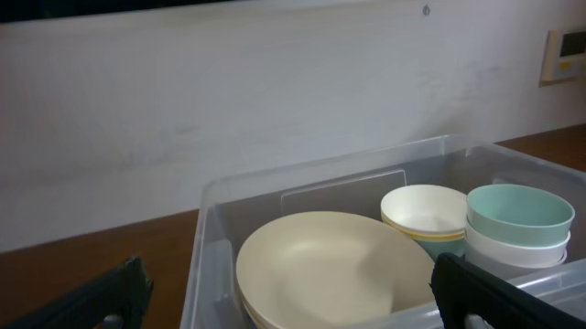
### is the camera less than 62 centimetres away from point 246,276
Yes.

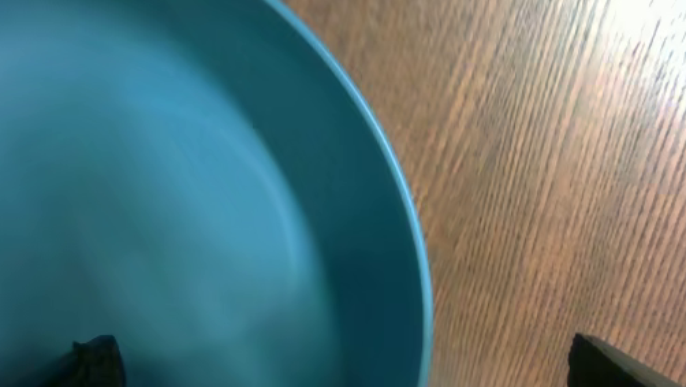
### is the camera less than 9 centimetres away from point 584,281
No.

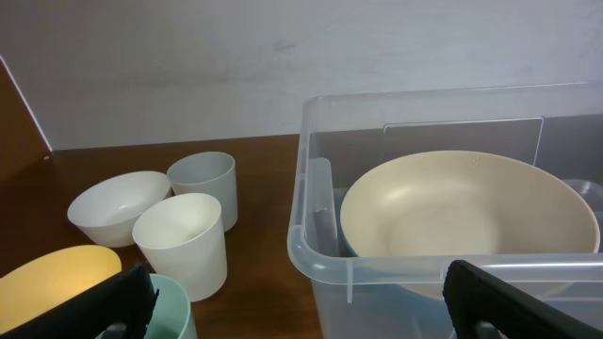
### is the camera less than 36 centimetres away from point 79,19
No.

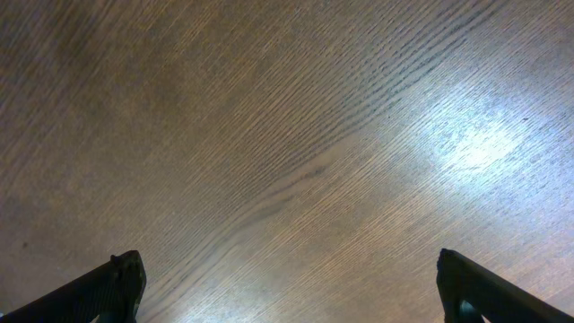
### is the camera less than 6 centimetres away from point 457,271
No.

